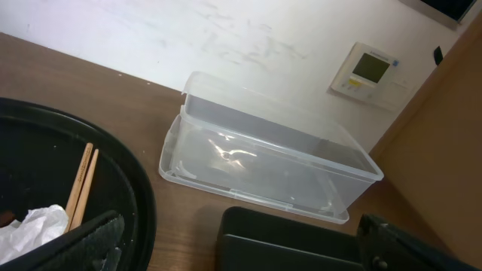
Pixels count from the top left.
(1) How far do I shift left or right to line up with the black tray located at [46, 135]?
Solution: It's 25.3 cm to the left.
(2) How far should the end effector advance along its axis to be level with the black tray located at [46, 135]?
Solution: The black tray located at [46, 135]: 21.4 cm.
